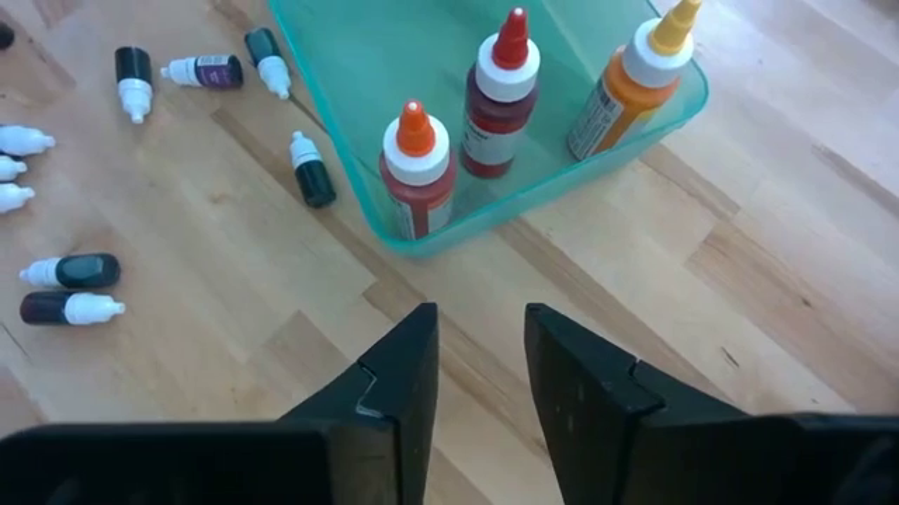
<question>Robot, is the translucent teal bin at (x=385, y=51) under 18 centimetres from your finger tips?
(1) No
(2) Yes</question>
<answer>(1)</answer>
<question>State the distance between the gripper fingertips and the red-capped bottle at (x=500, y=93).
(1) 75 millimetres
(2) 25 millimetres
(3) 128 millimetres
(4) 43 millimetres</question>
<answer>(3)</answer>
